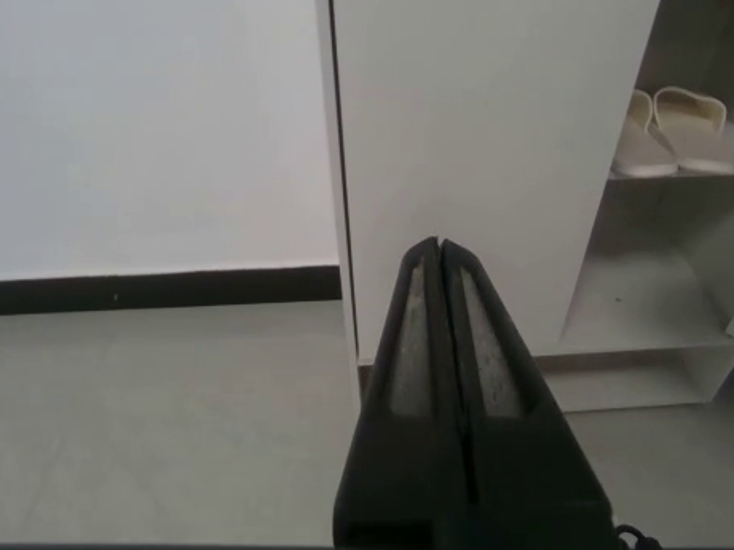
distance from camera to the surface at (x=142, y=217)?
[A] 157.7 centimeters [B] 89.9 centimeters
B

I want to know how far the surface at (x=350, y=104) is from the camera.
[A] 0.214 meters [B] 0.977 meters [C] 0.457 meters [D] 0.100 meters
C

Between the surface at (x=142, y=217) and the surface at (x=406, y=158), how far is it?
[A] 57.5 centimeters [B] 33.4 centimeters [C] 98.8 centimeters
A

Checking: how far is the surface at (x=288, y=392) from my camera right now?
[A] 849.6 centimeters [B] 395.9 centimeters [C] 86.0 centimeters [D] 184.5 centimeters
C

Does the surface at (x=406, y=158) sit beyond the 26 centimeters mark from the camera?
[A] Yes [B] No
A

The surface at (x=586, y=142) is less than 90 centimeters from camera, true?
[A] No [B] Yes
B

